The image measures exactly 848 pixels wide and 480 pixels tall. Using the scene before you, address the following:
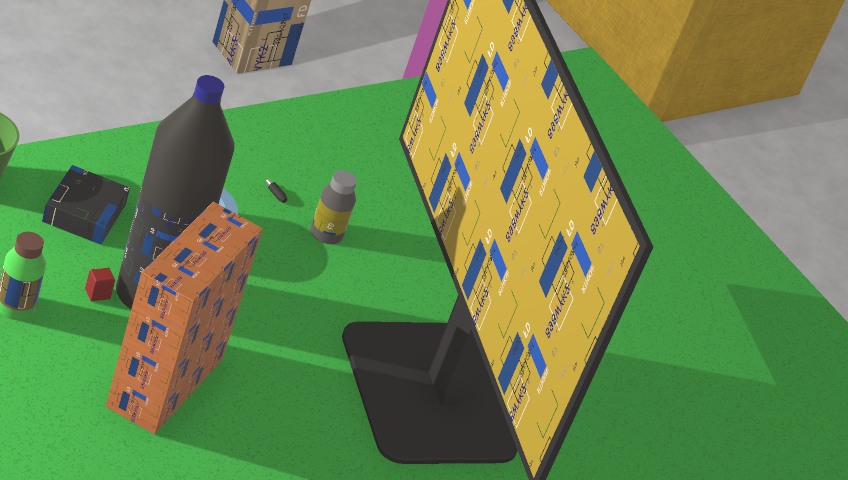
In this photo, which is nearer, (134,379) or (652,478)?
(134,379)

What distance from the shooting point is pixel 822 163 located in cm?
472.9

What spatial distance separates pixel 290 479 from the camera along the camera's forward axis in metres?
2.428

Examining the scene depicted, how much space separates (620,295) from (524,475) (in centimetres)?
46.1

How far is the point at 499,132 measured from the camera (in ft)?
7.902

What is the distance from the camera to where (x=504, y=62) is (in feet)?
7.880

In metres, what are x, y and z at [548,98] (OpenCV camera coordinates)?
(0.128, -0.146, 2.295)

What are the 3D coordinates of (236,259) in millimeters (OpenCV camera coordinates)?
(-199, 21, 2371)

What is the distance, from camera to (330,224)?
2.720 metres

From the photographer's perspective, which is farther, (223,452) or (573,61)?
(573,61)

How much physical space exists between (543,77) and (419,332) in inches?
18.10

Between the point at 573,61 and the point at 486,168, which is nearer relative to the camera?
the point at 486,168

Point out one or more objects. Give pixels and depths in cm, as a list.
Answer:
- monitor (505, 251): 238.5 cm
- box (182, 316): 231.2 cm

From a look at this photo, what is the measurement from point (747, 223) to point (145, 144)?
0.824 metres

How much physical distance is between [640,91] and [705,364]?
78.20 inches

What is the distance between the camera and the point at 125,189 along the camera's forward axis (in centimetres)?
266.5

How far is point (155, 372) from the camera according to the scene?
2371 millimetres

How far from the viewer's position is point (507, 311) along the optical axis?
2.375 meters
